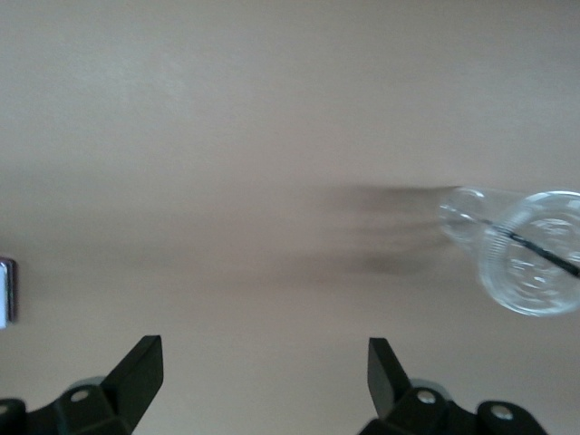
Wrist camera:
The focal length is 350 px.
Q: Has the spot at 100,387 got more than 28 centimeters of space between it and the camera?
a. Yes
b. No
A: b. No
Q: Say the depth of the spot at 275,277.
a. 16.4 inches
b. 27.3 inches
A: a. 16.4 inches
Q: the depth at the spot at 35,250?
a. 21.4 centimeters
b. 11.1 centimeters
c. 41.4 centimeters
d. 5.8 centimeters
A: c. 41.4 centimeters
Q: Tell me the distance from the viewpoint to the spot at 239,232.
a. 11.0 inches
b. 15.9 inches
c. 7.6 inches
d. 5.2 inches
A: b. 15.9 inches
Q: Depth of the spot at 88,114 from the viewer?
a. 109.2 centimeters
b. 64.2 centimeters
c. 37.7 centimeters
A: c. 37.7 centimeters
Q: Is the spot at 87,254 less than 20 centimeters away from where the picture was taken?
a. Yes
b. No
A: b. No
